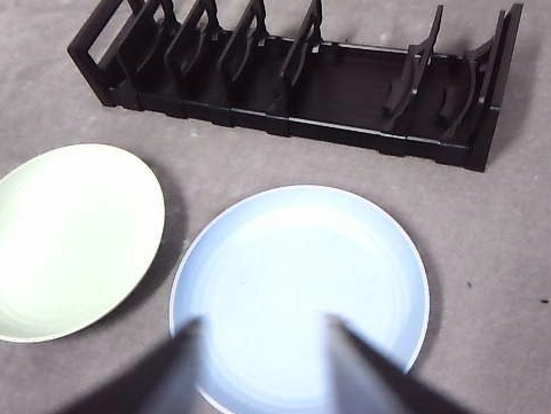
[INFO] sensor-to-pixel (349, 212) distance: 17.4 inches
[INFO] pixel (465, 397) depth (from camera): 14.1 inches
[INFO] pixel (348, 385) depth (from camera): 4.2 inches
[INFO] pixel (403, 72) depth from viewpoint: 19.6 inches
[INFO] nearest pick (pixel (309, 286), pixel (107, 211)): pixel (309, 286)
[INFO] pixel (514, 244) camera distance: 16.1 inches
